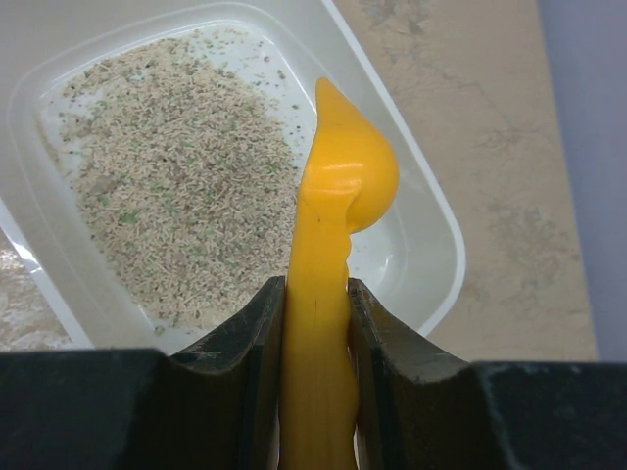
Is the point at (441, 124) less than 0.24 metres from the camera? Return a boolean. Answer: False
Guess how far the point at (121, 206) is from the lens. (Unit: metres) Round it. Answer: Depth: 0.31 metres.
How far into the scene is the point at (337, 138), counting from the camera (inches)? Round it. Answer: About 7 inches from the camera.
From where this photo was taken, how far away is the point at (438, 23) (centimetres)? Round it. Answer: Maybe 43 centimetres.
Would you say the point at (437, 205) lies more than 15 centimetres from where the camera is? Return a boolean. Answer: True
